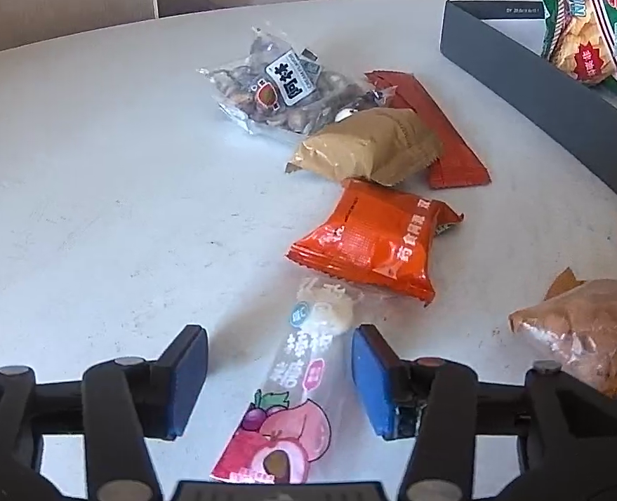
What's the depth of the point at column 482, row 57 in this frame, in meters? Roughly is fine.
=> 0.32 m
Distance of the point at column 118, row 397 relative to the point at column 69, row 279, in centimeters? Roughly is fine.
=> 12 cm
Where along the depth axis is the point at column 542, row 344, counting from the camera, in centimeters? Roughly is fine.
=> 17 cm
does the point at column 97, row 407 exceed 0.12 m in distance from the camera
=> No
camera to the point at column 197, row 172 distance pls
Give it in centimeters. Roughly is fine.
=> 24 cm
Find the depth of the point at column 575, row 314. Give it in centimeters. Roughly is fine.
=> 15 cm
